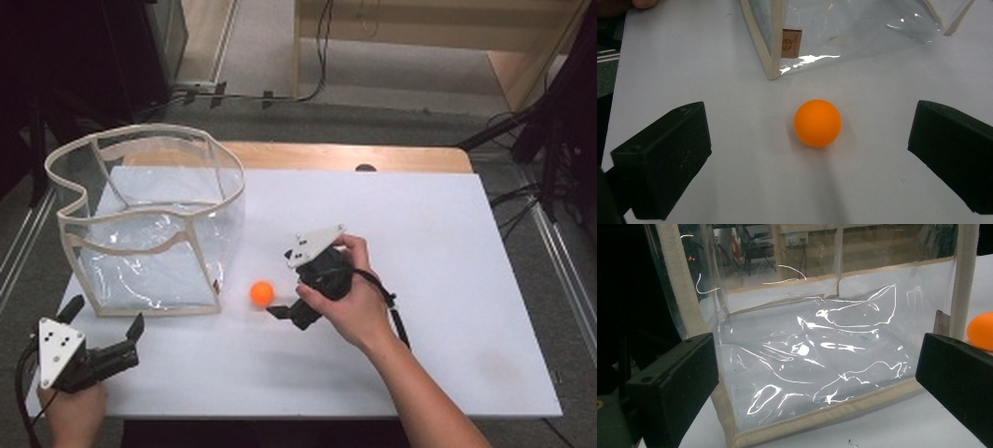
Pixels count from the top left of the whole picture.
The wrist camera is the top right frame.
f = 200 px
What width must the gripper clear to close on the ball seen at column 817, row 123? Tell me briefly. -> Edge to edge, the ball seen at column 817, row 123 spans 0.039 m.
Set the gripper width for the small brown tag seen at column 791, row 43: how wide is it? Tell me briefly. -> The small brown tag seen at column 791, row 43 measures 0.016 m across.
